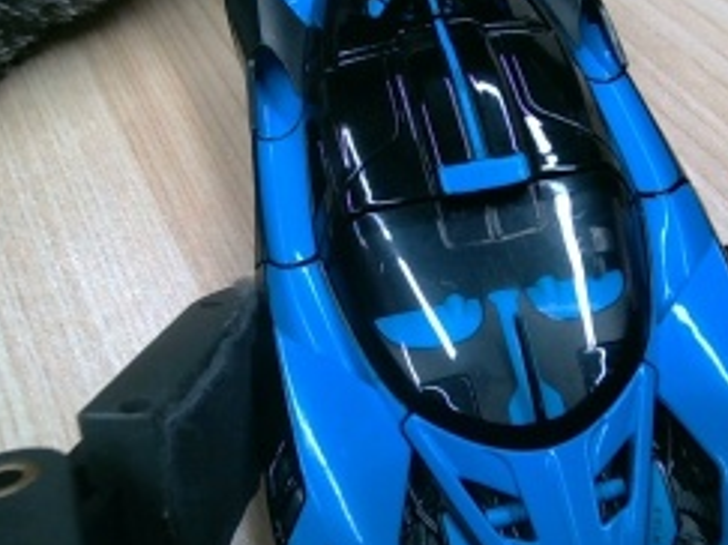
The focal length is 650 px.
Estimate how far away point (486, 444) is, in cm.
7.0
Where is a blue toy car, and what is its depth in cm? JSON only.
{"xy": [546, 459], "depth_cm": 6.9}
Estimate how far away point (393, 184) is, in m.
0.079
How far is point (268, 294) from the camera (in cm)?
8.0
